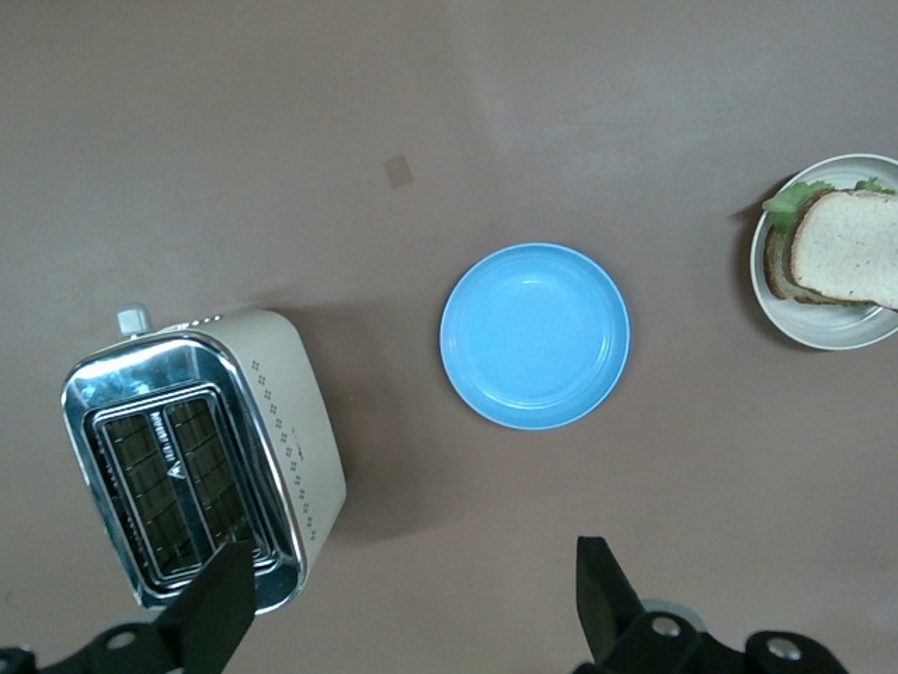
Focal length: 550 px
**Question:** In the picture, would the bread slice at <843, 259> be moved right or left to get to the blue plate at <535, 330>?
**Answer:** left

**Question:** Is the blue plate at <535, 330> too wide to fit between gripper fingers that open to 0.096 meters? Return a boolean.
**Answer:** True

